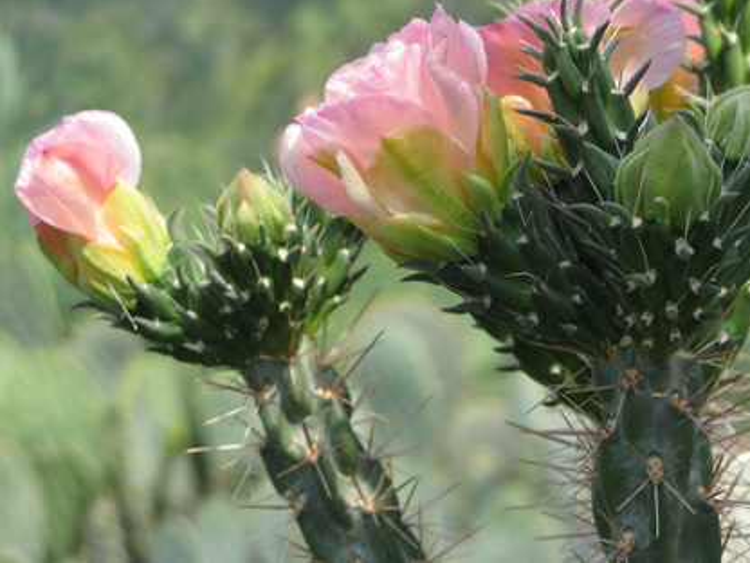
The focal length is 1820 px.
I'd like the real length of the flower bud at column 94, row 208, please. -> I make the flower bud at column 94, row 208 about 4.2 cm.
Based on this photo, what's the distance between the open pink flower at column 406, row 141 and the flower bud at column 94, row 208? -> Straight line: 8.6 cm.
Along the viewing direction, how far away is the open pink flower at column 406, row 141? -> Depth: 34.2 cm.
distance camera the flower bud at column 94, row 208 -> Roughly 39.1 cm.
